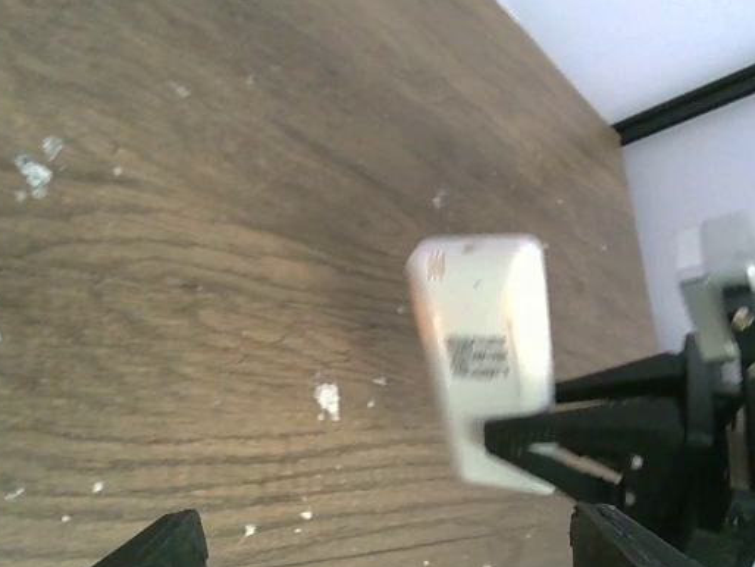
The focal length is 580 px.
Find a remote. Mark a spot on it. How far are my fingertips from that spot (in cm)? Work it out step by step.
Where the fingertips would meet: at (388, 540), depth ≈ 9.5 cm
Remote: at (482, 356), depth ≈ 24.0 cm
Forward = object depth - fingertip depth = 24.0 - 9.5 = 14.5 cm
Right of the fingertips ≈ 4.0 cm
Down from the fingertips ≈ -2.4 cm
Distance = √(forward² + right² + down²) = √(14.5² + 4.0² + (-2.4)²) = 15.2 cm
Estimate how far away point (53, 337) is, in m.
0.203
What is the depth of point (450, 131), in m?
0.465
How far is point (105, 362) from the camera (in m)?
0.215
